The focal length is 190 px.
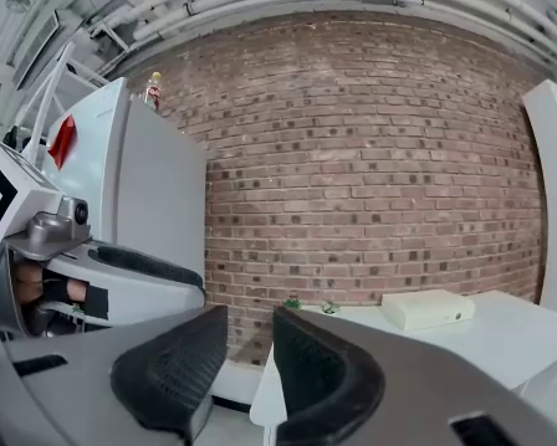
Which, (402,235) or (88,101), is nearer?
(88,101)

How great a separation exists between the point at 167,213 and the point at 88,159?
0.306m

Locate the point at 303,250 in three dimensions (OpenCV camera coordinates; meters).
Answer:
(0.121, 0.128, 0.881)

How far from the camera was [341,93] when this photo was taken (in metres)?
0.852

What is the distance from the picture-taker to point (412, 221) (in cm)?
82.1

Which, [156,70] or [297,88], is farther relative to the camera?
[156,70]

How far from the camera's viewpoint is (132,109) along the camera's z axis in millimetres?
370

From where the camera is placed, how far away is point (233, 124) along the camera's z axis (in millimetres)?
920

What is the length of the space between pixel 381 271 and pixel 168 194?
3.159 feet

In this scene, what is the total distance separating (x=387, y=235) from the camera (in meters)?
0.835

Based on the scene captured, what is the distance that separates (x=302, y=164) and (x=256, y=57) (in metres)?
0.757

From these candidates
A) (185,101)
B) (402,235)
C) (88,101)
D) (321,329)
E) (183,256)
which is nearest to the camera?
(321,329)

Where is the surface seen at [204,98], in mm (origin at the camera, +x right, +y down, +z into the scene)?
(-428, -760, 941)

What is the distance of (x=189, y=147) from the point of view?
702mm

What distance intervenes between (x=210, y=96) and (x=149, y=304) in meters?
1.216

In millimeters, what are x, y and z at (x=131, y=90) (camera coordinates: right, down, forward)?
(-1165, -1101, 1028)

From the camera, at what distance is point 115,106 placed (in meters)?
0.301

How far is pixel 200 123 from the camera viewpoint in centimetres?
94.4

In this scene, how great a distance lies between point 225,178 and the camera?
3.039 feet

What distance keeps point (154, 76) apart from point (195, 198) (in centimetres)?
54.2

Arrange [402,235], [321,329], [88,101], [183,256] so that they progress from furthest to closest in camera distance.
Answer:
[402,235], [183,256], [88,101], [321,329]

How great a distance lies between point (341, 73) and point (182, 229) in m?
1.129

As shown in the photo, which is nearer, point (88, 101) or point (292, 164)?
point (88, 101)
